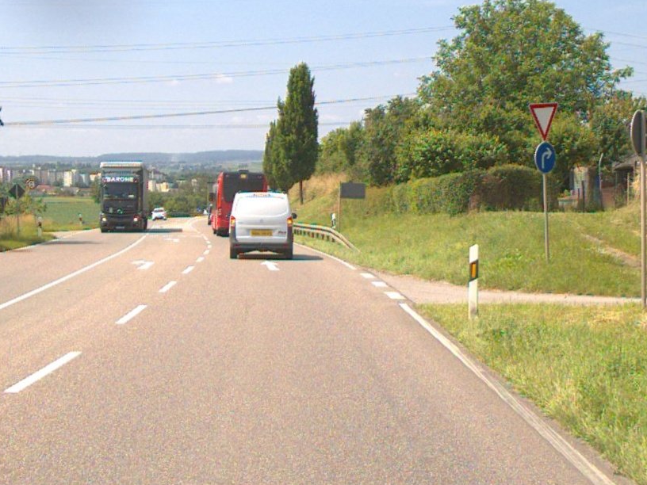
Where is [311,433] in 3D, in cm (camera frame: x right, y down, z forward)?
(-8, 125, 885)

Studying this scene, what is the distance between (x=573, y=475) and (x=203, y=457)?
7.35 feet

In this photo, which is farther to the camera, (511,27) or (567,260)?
(511,27)

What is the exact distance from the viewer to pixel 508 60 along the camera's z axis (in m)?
73.2

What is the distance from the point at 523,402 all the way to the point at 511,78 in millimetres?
64607

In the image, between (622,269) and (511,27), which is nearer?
(622,269)

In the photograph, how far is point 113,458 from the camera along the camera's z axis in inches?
309

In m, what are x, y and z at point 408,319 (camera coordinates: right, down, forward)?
(1.20, 1.04, 18.17)

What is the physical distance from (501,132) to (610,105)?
685 centimetres

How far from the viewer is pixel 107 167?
78.6 meters

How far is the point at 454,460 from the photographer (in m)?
7.95

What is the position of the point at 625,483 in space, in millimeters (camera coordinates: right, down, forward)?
(1731, 1312, 7419)

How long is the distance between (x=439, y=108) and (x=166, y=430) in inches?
2768

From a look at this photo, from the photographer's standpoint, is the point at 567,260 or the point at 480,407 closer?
the point at 480,407

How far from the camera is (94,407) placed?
9813 mm

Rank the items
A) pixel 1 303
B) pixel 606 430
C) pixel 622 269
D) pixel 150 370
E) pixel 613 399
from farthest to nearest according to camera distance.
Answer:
1. pixel 622 269
2. pixel 1 303
3. pixel 150 370
4. pixel 613 399
5. pixel 606 430

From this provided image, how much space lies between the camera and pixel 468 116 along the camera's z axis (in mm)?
71674

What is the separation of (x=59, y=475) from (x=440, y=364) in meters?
6.07

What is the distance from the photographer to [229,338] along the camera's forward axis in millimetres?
15155

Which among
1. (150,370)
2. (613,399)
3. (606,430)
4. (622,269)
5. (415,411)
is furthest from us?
(622,269)

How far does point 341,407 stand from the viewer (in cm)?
991

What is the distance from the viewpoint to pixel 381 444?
8.53 m

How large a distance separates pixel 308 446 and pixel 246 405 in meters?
1.71
